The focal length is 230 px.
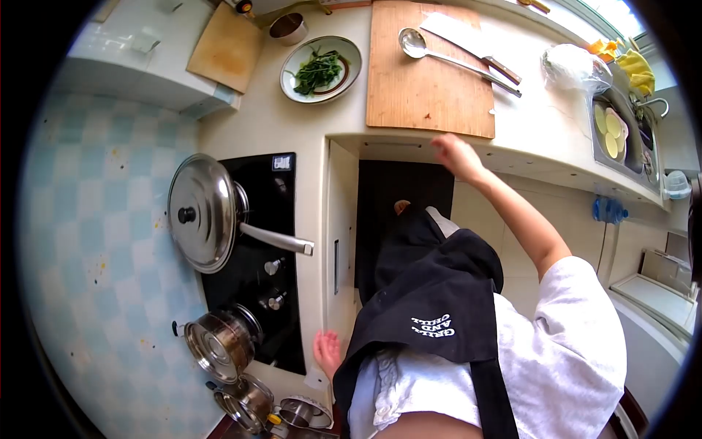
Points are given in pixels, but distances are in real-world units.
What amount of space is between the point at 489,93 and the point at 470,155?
27.3 cm

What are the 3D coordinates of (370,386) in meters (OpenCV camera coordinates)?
(0.008, 0.179, 0.216)

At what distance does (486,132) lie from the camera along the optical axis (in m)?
0.479

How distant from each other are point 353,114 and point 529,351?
59.5 centimetres

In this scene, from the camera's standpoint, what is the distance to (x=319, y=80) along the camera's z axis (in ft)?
1.657

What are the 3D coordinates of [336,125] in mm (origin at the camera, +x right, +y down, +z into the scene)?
(-70, -282, 549)

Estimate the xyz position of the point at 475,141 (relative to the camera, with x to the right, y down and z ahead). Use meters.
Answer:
(0.298, -0.239, 0.512)

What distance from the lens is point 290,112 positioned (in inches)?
22.18

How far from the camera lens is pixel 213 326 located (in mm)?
534

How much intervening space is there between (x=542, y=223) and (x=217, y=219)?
70.0 cm

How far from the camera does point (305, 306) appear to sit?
655 mm

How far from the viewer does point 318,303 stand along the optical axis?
0.644 metres

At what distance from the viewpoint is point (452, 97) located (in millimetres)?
476

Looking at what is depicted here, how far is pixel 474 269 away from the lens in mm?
407

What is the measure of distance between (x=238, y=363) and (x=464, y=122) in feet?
3.080

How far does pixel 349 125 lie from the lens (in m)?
0.544
